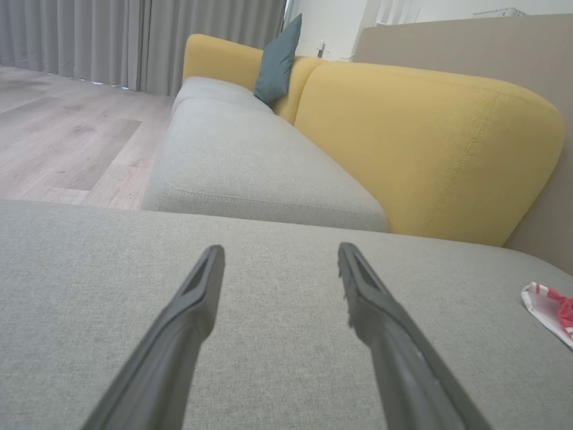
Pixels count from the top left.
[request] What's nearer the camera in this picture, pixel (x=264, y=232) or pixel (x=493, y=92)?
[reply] pixel (x=264, y=232)
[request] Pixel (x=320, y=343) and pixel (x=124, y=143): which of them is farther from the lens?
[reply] pixel (x=124, y=143)
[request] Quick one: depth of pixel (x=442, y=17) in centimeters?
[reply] 144.1 centimetres
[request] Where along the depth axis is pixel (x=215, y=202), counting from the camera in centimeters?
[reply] 55.9 centimetres
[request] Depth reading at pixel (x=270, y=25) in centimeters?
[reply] 329.3 centimetres
